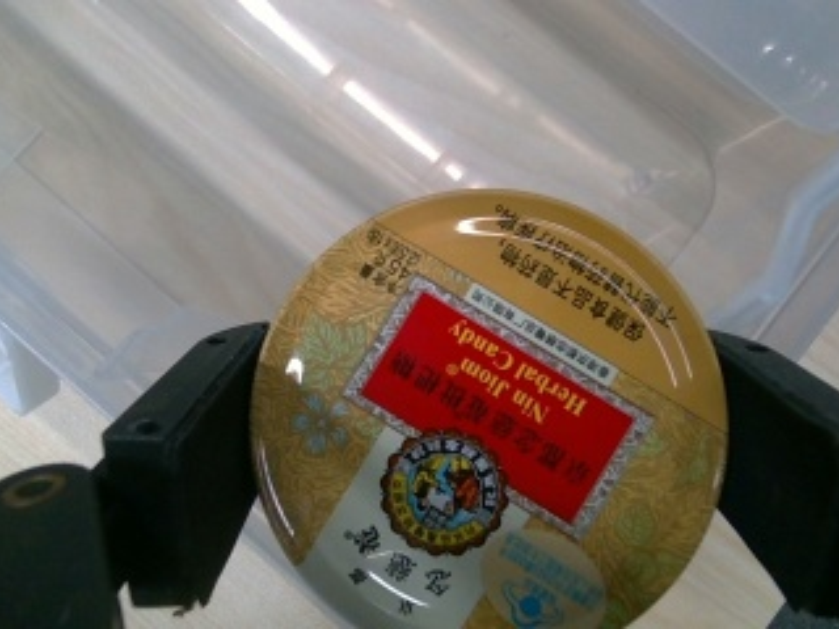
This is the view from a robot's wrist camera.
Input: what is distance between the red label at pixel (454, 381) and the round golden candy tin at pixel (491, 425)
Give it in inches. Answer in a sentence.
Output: As the crow flies, the red label at pixel (454, 381) to the round golden candy tin at pixel (491, 425) is 0.3 inches.
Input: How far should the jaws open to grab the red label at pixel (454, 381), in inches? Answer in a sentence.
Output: Measured across, the red label at pixel (454, 381) comes to 0.5 inches.
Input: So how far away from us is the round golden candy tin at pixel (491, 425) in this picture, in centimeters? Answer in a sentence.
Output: The distance from the camera to the round golden candy tin at pixel (491, 425) is 7.8 centimeters.
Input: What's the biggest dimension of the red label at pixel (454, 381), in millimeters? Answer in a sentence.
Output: The physical length of the red label at pixel (454, 381) comes to roughly 34 millimeters.
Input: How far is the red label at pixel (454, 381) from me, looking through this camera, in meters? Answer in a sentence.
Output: The z-distance from the camera to the red label at pixel (454, 381) is 0.079 meters.
